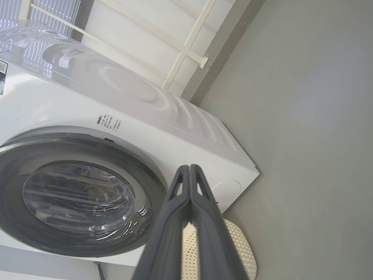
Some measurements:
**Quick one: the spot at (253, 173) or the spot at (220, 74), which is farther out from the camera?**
My answer is the spot at (220, 74).

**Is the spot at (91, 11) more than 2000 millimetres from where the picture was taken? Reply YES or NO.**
NO.

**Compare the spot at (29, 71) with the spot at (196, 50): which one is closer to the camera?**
The spot at (29, 71) is closer.

